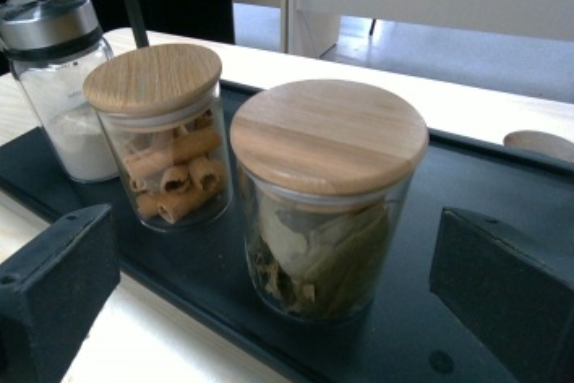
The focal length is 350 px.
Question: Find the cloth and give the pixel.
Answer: not visible

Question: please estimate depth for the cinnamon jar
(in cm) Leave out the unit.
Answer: 16.1

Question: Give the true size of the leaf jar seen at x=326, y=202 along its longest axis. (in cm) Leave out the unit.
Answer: 10.2

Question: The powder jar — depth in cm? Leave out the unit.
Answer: 19.1

